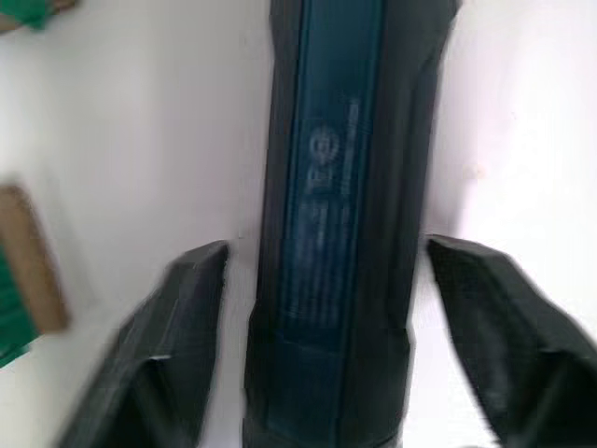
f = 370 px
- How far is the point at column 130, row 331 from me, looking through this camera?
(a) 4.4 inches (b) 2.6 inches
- b
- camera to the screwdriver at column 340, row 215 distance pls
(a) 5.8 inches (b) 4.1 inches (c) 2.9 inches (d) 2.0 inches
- c
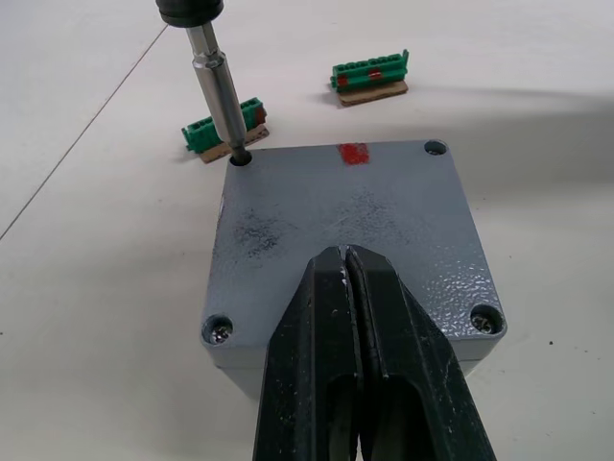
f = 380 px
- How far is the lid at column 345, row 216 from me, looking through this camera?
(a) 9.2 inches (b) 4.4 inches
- b
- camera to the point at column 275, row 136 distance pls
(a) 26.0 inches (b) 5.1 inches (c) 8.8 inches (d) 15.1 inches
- c
